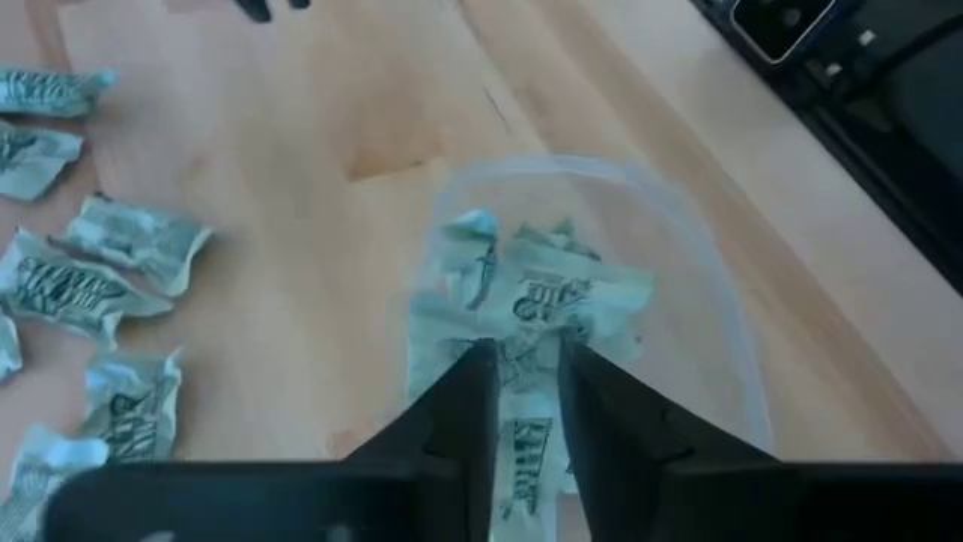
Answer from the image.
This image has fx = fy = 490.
- If the robot turns its camera a little to the right, does the pale green packet at <38, 151> move toward the middle of the view?
- no
- Plotting raw top-origin pixel (x, y) centers on a standard y-up chart, which point sits nearer the chart's top, the green-white paper packet at <65, 291> or the pale green packet at <38, 151>?
- the green-white paper packet
- In a NumPy image array indexed as img[row, col] with row 0 at the top, is the row index of the pale green packet at <38, 151> smaller than that of the green-white paper packet at <65, 291>?
- yes
